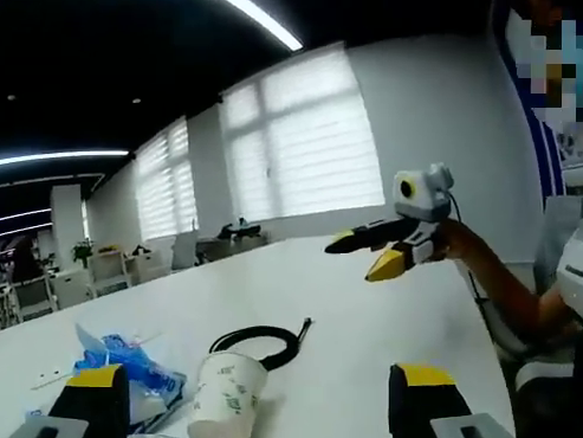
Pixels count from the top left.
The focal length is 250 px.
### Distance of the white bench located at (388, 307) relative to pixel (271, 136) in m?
2.5 m

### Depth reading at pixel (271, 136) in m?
2.7 m

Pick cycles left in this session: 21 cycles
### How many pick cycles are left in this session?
There are 21 cycles left.

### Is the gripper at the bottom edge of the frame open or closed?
It's open, with the two jaws well apart.

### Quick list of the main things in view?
A white table with a paper cup, a coiled black cable and a blue and white plastic package, a handheld gripper in someone's hand, plus windows with blinds, chairs and ceiling lights.

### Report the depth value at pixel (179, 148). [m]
3.4 m

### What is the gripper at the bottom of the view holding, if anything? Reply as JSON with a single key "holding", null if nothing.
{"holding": null}

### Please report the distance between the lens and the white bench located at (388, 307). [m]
0.4 m

